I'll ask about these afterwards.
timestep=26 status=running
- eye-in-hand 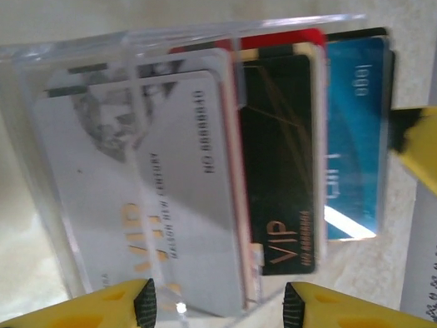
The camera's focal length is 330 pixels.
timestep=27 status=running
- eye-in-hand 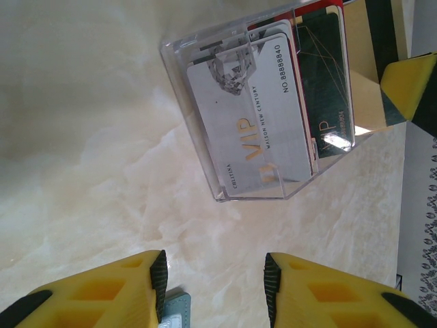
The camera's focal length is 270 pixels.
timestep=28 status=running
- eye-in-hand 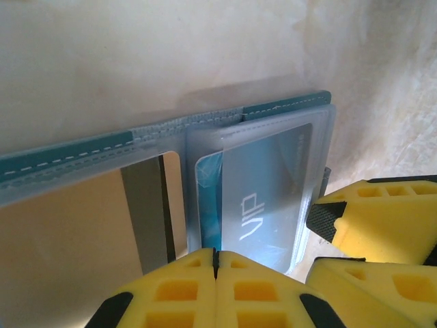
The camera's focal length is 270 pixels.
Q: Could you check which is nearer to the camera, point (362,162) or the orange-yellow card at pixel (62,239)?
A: Looks like the orange-yellow card at pixel (62,239).
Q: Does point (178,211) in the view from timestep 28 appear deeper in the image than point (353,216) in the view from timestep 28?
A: No
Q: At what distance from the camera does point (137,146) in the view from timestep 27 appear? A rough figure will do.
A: The depth is 6 inches.
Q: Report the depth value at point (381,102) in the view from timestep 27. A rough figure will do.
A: I'd estimate 7 inches.
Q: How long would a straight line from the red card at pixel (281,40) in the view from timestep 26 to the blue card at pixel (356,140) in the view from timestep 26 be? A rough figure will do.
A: About 2 inches.
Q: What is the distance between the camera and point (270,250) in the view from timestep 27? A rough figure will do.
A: 9 inches, roughly.
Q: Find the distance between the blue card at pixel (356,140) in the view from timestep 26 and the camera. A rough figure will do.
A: It's 5 inches away.
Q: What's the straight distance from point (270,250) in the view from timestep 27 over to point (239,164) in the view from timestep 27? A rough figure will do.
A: Just about 4 inches.
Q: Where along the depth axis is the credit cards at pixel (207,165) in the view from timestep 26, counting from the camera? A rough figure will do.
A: Its depth is about 4 inches.
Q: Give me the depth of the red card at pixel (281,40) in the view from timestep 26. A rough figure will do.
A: I'd say 4 inches.
